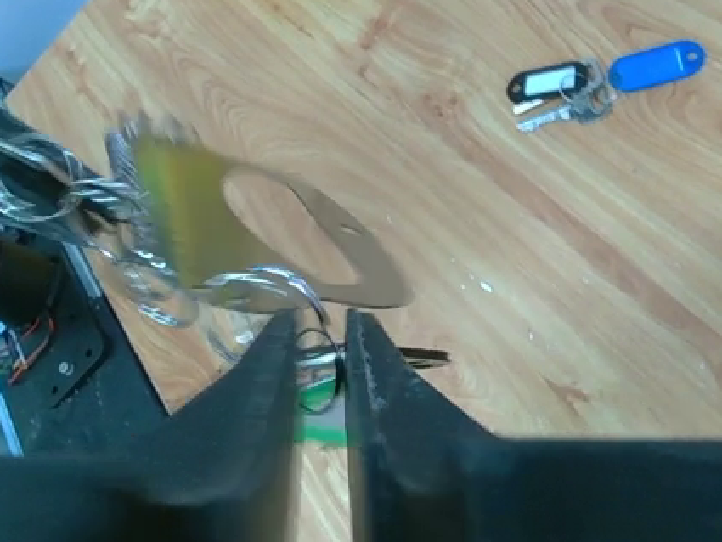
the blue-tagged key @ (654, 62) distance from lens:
40 centimetres
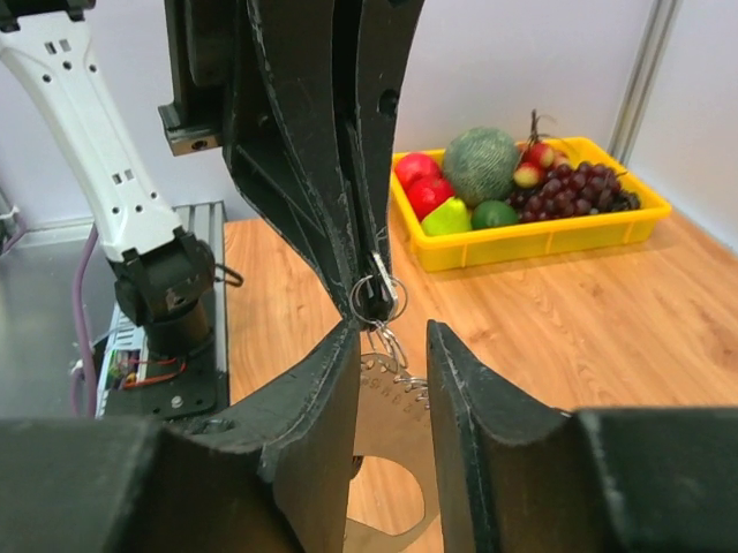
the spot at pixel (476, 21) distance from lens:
72 centimetres
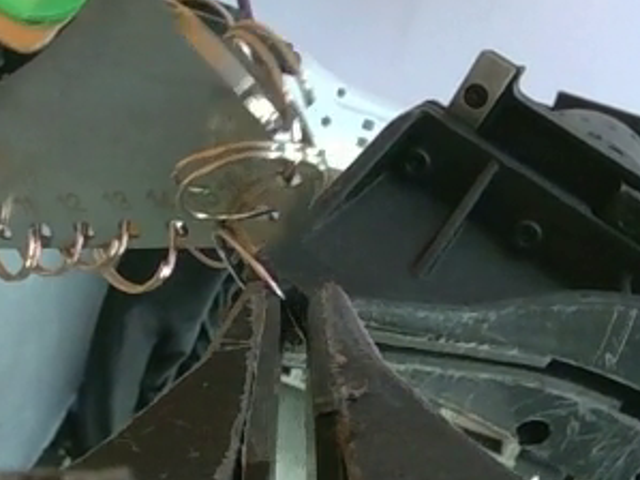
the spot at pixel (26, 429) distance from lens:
78 centimetres
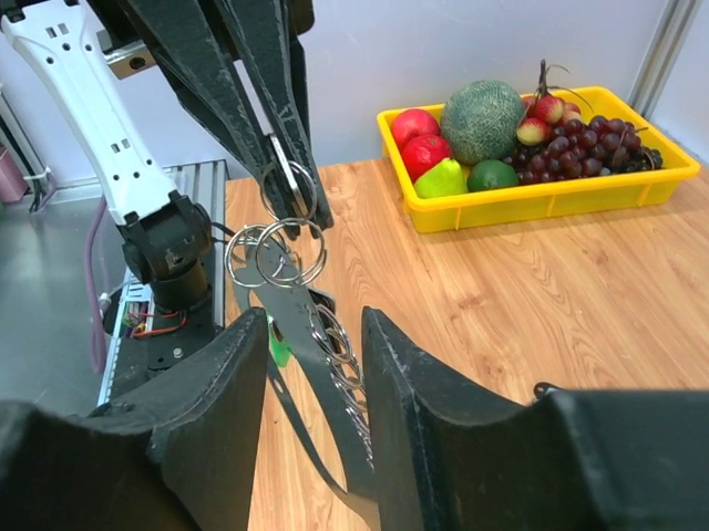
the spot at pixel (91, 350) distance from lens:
52 centimetres
